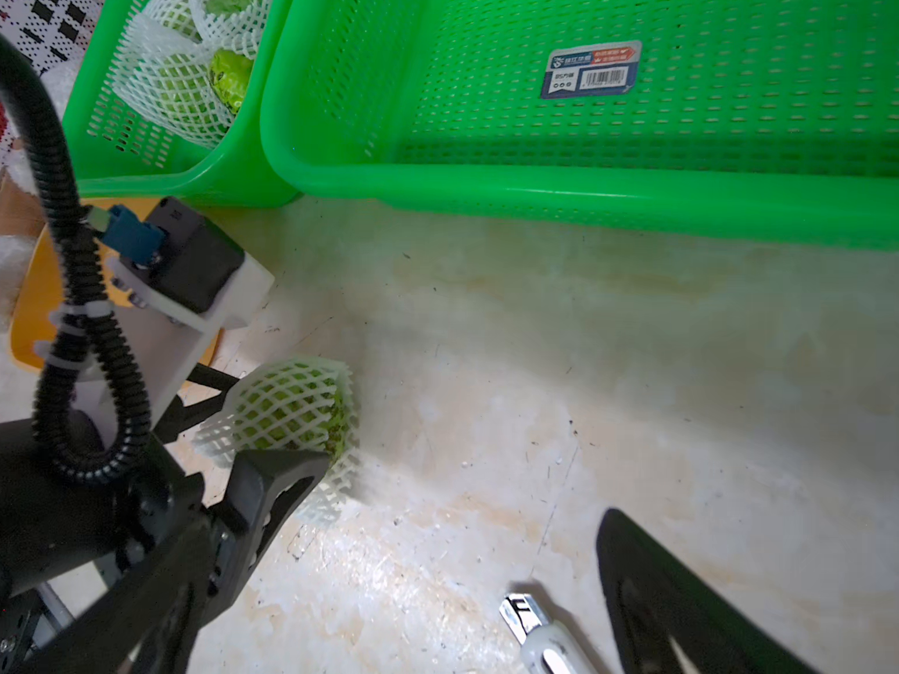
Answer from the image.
[INFO] end effector tip to the label seen at (591, 70) distance: 11 inches
